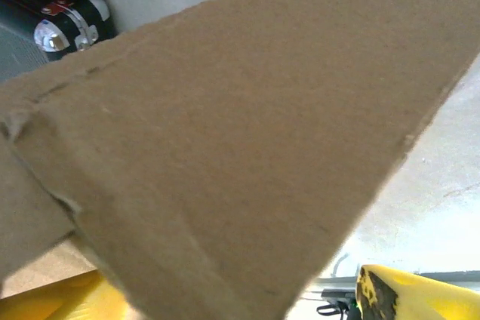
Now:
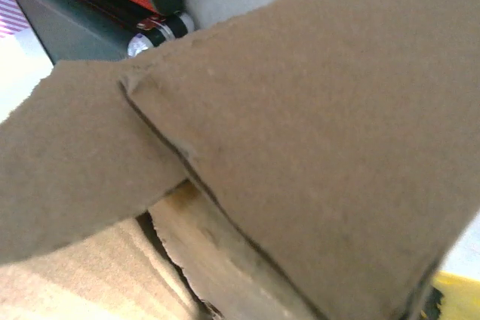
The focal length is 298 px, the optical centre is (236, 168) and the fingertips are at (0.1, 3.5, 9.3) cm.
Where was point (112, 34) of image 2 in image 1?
[14, 20]
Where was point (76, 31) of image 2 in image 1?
out of view
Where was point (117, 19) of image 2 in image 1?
[17, 3]
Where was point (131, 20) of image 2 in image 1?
[34, 4]
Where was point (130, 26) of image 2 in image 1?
[33, 11]
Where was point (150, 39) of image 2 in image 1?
[58, 26]
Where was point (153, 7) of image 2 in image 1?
out of view
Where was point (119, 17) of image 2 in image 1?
[20, 1]
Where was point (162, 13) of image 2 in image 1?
out of view
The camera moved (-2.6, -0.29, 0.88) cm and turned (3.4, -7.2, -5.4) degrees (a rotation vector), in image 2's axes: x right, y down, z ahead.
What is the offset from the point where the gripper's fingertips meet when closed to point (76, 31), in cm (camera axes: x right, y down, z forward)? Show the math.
Same point in image 1: out of view, so can't triangulate
Depth ≈ 25.6 cm
Right of the camera ≈ -13.9 cm
Down from the camera ≈ -12.0 cm
Offset = (right, down, depth) - fingertips = (-13.9, -12.0, 25.6) - (0.1, 3.5, 9.3) = (-14.0, -15.5, 16.3) cm
Between the fingers? no
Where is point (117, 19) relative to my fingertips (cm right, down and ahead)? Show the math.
Same point in image 1: (17, 3)
Lens distortion: small
Without the rotation = (17, 3) rotated by (-3.4, 7.2, 5.4) degrees = (89, 20)
Disparity in x = 89 - 117 = -28 px
Pixels from centre = 89 - 236 = -147 px
Depth = (focal length × move right - pixels from centre × move ahead) / disparity = (298 × (-2.6) - (-147) × 0.88) / (-28) = (-774.8 - (-129.36)) / (-28) = -645.44 / (-28) = 23.1 cm
Right of the camera ≈ -9.4 cm
Down from the camera ≈ -11.7 cm
Offset = (right, down, depth) - fingertips = (-9.4, -11.7, 23.1) - (0.1, 3.5, 9.3) = (-9.5, -15.2, 13.8) cm
Between the fingers? no
